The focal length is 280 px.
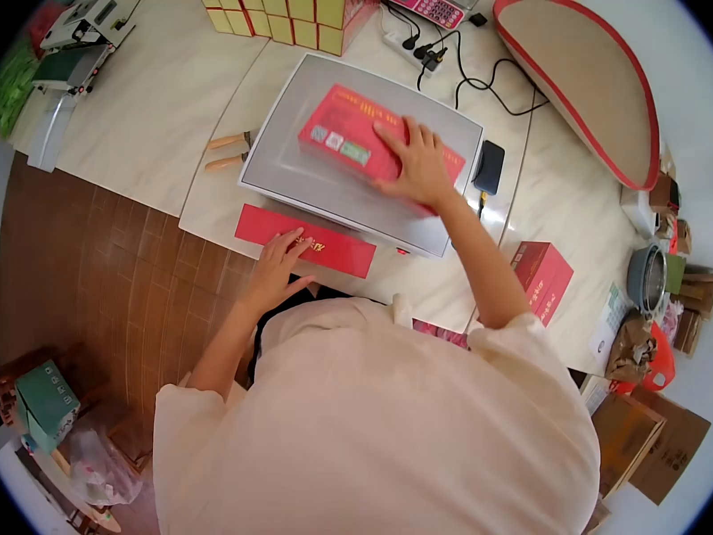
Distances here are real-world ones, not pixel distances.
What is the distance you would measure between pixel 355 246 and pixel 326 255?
0.056 meters

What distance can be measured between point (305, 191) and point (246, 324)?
24.8cm

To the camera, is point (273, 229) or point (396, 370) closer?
point (396, 370)

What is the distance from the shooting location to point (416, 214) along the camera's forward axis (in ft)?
1.604

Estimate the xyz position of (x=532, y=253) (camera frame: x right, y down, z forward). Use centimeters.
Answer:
(44.7, -3.6, 59.4)

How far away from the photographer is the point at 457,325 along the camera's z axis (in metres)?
0.692

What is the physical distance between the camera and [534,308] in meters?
0.563

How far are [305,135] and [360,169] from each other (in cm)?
10.3

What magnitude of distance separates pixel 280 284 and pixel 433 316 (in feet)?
1.320

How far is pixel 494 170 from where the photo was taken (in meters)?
0.624

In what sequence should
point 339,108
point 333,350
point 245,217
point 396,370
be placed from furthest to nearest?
point 245,217 → point 339,108 → point 333,350 → point 396,370

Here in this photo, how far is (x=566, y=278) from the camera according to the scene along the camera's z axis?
22.46 inches

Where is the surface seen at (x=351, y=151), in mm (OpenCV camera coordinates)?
(-8, -180, 401)

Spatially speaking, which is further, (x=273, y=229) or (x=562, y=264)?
(x=562, y=264)

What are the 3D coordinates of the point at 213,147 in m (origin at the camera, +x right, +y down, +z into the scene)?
(-0.337, -0.282, 0.536)

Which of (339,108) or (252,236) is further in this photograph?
(252,236)

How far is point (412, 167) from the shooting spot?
0.383 meters

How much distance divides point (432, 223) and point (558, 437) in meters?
0.416

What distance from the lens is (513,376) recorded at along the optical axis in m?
0.221

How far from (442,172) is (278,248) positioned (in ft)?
0.940

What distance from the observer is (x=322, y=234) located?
49.5 cm

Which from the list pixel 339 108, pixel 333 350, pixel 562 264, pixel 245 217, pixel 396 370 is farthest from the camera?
pixel 562 264

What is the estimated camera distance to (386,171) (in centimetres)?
41.0
